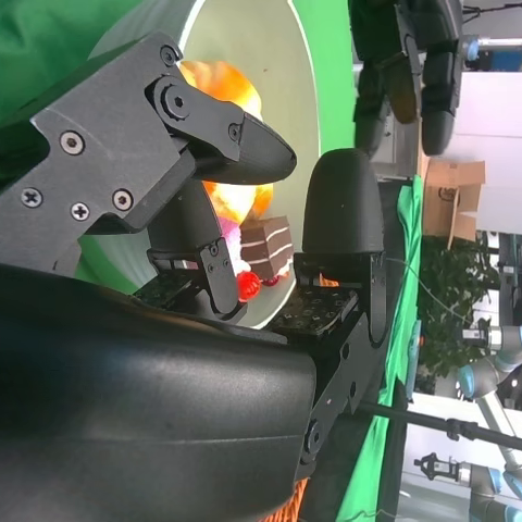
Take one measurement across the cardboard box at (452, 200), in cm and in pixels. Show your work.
True size ~ 53.8 cm
Endpoints: (450, 247), (455, 162)
Size in pixels = sqrt((455 - 450)**2 + (247 - 162)**2) = 85 px
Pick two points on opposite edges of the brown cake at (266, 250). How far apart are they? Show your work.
True size ~ 4.1 cm
Endpoints: (262, 219), (271, 278)
Size in pixels = sqrt((271 - 262)**2 + (278 - 219)**2) = 60 px
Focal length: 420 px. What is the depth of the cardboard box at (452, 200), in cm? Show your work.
Distance = focal length * true size / size in pixels = 420 * 53.8 / 85 = 265.8 cm
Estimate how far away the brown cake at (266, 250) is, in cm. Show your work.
Distance = focal length * true size / size in pixels = 420 * 4.1 / 60 = 28.7 cm
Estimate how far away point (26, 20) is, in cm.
19.6
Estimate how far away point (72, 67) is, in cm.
22.0
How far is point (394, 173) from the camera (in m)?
2.60
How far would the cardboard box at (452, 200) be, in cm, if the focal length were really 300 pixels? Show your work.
Distance = focal length * true size / size in pixels = 300 * 53.8 / 85 = 189.9 cm
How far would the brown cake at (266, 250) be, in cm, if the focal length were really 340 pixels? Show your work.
Distance = focal length * true size / size in pixels = 340 * 4.1 / 60 = 23.2 cm
